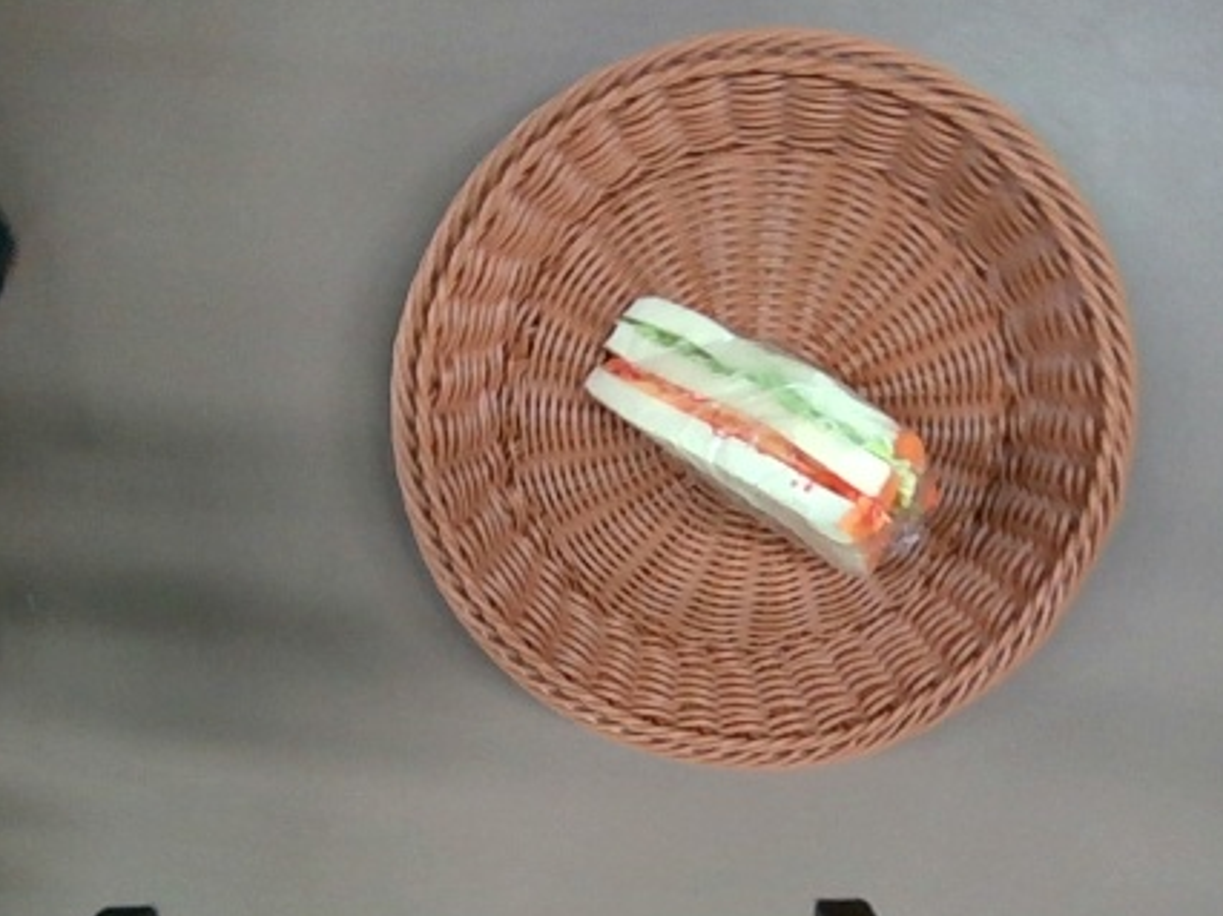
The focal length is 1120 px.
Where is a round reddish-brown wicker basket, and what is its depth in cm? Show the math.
Position in the image: (813, 188)
Edges: (394, 397), (1132, 397)
Apparent span = 1132 - 394 = 738 px
Real span ~ 28.8 cm
Distance from the camera = focal length * real span / apparent span = 1120 * 28.8 / 738 = 43.7 cm
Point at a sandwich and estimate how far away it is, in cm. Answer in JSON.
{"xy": [782, 435], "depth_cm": 38.9}
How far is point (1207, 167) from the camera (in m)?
0.459
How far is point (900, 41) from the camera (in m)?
0.448
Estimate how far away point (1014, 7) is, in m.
0.444
